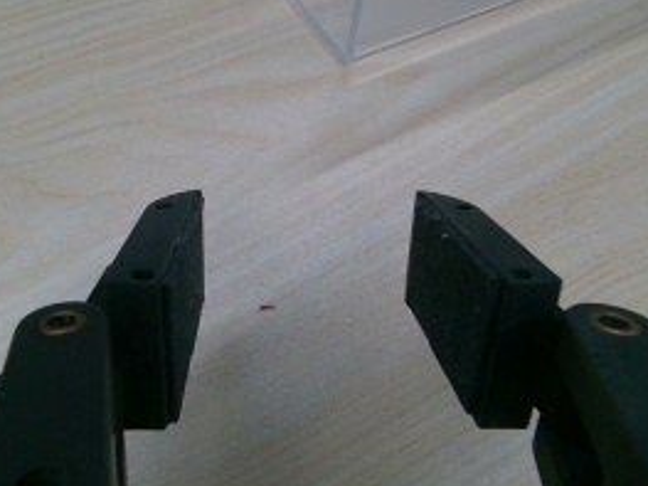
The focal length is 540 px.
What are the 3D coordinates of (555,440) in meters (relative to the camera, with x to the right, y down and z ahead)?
(0.028, 0.024, 0.069)

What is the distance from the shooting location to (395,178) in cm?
15.0

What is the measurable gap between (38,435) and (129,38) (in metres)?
0.152

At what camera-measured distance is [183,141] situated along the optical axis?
149 millimetres

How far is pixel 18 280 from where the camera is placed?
0.409 feet

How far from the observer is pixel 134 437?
112mm

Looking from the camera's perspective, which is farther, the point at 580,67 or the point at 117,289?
the point at 580,67

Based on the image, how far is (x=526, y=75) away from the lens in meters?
0.174

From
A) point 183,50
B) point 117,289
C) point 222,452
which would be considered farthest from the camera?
point 183,50

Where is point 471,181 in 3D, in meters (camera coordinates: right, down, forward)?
(0.040, -0.017, 0.152)

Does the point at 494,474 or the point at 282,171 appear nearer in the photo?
the point at 494,474

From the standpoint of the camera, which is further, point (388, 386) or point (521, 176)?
point (521, 176)

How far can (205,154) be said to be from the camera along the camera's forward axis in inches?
5.83

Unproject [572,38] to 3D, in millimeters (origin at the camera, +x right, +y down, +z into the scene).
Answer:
(82, -68, 185)

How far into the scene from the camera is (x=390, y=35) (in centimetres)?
17.5

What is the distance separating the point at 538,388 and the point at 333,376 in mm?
57

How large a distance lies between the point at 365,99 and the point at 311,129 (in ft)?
0.068

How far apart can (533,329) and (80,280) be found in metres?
0.103

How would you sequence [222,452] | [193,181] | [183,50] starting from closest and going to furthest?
[222,452]
[193,181]
[183,50]

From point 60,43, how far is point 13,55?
0.015 meters

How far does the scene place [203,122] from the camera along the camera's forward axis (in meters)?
0.153

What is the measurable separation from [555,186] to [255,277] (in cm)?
8.8

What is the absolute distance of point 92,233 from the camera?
133 millimetres
